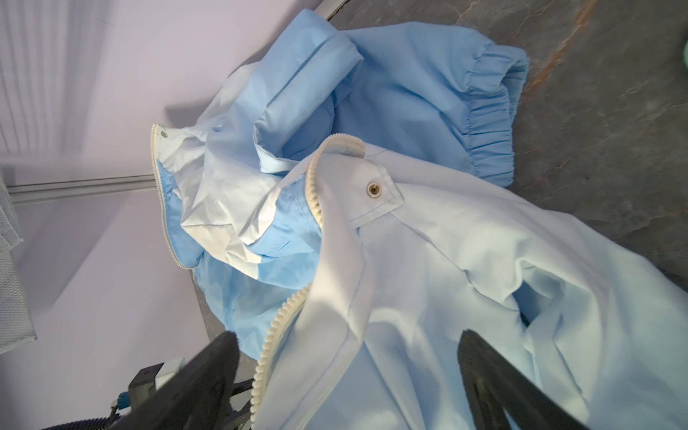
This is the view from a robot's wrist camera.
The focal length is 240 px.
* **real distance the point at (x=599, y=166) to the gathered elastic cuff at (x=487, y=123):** 3.1 inches
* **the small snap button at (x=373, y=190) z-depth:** 6.4 inches
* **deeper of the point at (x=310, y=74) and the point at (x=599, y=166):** the point at (x=310, y=74)
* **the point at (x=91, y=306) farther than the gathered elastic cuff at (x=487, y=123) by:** 15.9 inches
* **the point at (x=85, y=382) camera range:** 22.1 inches
